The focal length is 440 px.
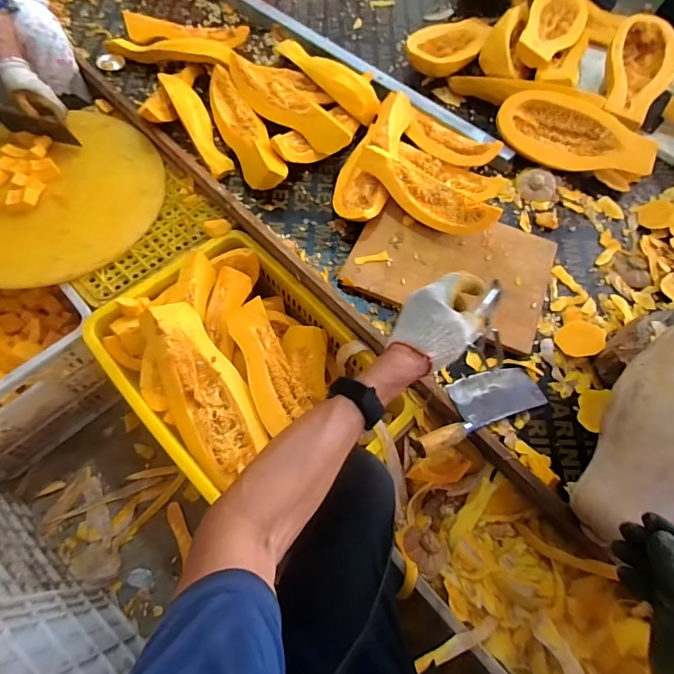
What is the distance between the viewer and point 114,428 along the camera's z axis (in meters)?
0.973

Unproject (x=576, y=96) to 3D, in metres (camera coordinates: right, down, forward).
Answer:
(0.537, -0.538, 0.981)

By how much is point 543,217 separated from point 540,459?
0.524 metres

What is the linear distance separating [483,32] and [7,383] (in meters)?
1.349

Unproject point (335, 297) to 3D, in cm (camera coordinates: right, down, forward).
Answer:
(-0.2, -7.2, 79.6)

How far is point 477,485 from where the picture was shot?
0.726 m

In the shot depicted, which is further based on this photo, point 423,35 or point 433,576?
point 423,35

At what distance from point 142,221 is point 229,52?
450 mm

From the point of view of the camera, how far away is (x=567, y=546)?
27.86 inches

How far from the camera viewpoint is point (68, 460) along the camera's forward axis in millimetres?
953

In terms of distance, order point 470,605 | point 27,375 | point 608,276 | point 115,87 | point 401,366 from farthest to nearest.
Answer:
point 115,87
point 608,276
point 27,375
point 470,605
point 401,366

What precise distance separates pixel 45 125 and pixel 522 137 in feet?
3.387

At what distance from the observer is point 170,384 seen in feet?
2.468

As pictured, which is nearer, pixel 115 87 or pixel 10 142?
pixel 10 142

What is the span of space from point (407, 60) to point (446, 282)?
0.937 meters

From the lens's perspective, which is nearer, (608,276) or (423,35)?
(608,276)

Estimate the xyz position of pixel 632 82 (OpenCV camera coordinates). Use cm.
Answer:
(70.1, -60.4, 103.9)

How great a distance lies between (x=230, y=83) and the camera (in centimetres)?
99.7

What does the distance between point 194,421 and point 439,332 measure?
474 millimetres

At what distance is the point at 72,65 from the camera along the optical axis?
102.0 centimetres

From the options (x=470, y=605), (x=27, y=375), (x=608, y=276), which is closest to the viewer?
(x=470, y=605)

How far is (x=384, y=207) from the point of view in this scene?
891 mm

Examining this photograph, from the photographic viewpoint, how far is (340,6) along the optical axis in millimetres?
1282
